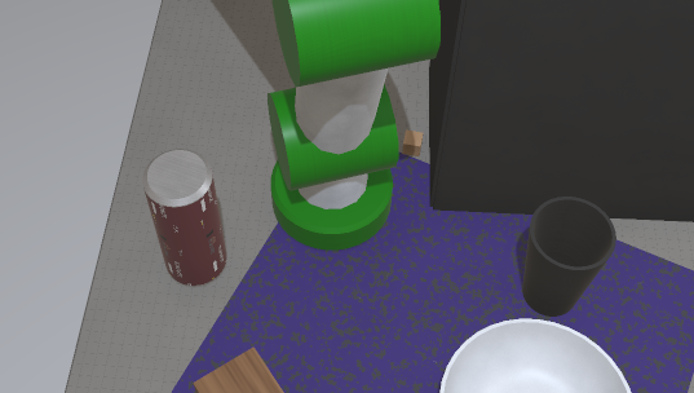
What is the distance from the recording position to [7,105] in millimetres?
1987

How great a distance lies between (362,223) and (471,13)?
23.4cm

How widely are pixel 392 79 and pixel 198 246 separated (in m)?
0.291

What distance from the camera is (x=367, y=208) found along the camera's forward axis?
840 millimetres

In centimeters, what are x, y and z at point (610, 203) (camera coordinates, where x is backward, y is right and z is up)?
(-85.9, 23.1, -0.6)

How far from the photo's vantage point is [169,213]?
73.6cm

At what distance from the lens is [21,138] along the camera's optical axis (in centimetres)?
194.1

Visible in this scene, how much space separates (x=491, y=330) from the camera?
2.551 ft

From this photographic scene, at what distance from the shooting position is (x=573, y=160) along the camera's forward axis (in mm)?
808

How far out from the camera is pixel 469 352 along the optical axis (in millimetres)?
775

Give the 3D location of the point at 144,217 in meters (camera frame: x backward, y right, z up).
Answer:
(-0.873, -0.182, -0.019)

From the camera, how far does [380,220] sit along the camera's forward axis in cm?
85.2

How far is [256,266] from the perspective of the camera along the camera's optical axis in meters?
0.847

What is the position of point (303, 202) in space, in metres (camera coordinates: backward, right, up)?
(-0.842, -0.038, -0.005)
